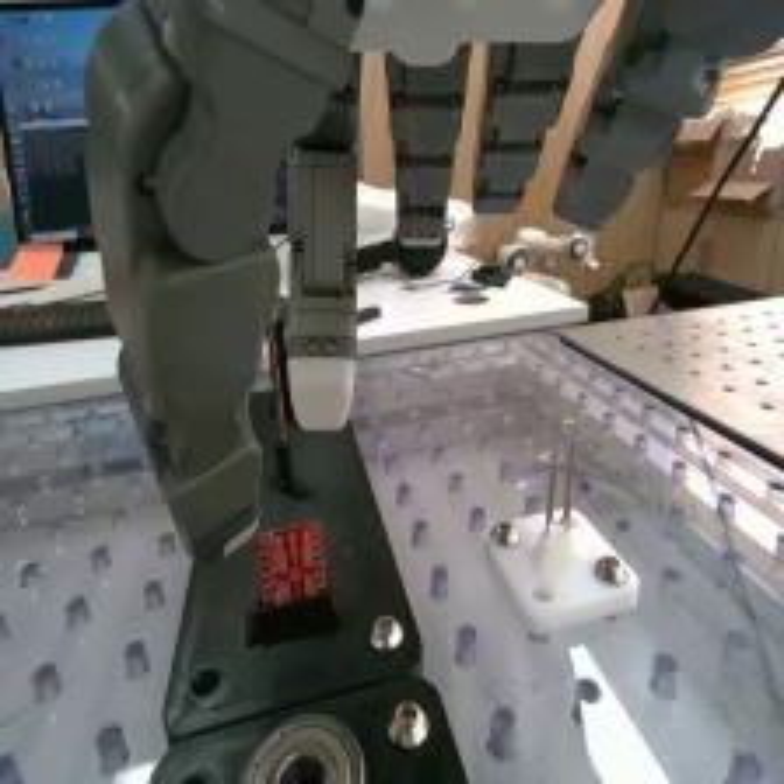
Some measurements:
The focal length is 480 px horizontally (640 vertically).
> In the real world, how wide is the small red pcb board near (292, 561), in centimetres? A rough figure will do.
2 cm
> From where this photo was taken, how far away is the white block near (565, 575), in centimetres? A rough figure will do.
15 cm
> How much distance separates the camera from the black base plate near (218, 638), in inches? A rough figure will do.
5 in
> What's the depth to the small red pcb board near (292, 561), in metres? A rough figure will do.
0.14 m
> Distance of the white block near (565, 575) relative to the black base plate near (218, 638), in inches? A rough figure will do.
4 in
